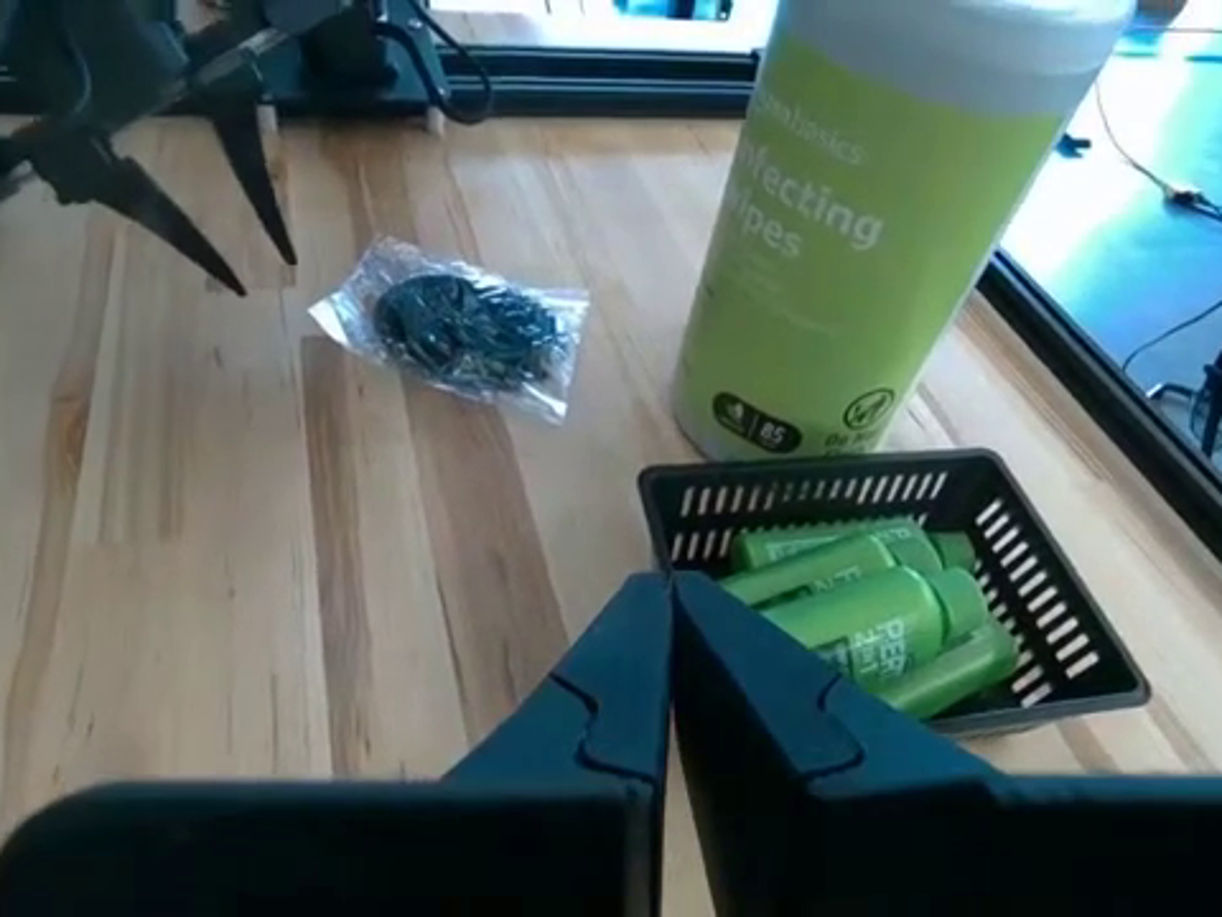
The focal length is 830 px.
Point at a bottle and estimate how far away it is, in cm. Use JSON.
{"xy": [920, 92], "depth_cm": 24.5}
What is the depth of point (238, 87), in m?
0.323
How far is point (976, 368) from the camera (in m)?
0.464
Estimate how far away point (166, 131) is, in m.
0.502
